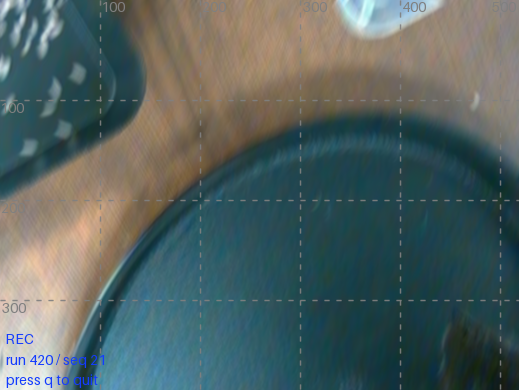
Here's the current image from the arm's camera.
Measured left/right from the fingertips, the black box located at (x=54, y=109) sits three inches to the left.
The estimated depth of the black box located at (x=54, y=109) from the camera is nine inches.
